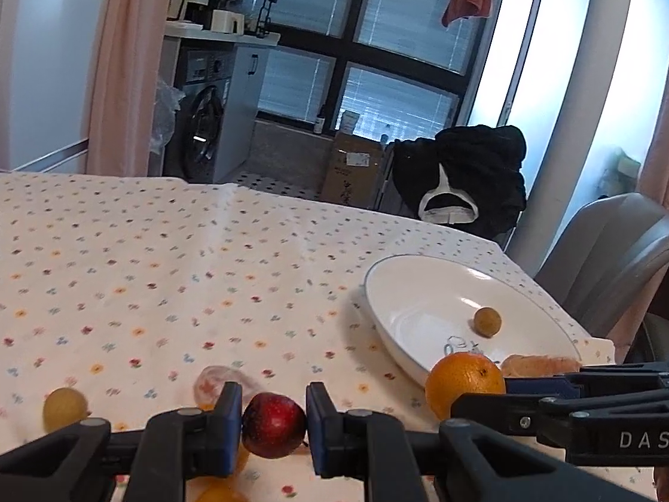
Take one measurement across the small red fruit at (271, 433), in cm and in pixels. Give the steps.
True span: about 2.0 cm
Opposite edges: (266, 458), (280, 395)
Span in the image = sqrt((280 - 266)^2 + (458 - 395)^2) = 65 px
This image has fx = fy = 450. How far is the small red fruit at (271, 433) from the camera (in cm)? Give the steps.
Distance = focal length * true span / span in the image = 450 * 2.0 / 65 = 13.8 cm
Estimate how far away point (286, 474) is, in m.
0.224
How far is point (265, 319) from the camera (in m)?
0.340
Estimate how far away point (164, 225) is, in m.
0.434
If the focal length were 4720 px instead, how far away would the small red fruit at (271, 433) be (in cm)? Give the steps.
Distance = focal length * true span / span in the image = 4720 * 2.0 / 65 = 145.2 cm
